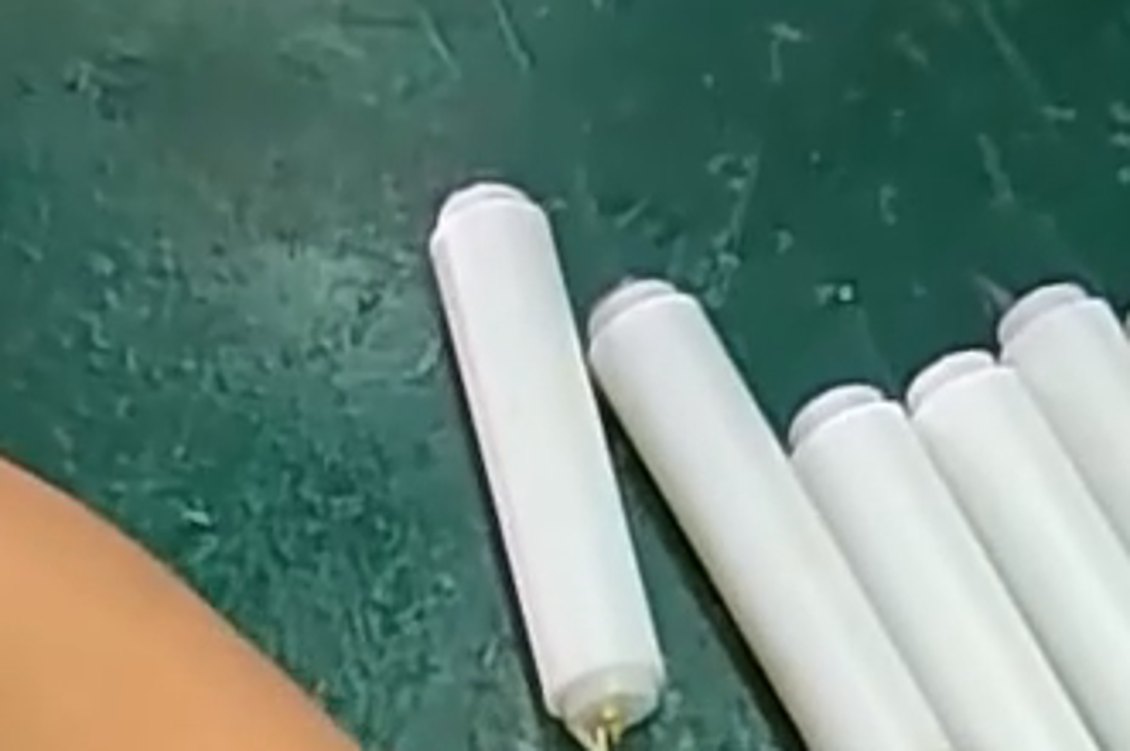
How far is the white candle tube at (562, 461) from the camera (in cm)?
30.5
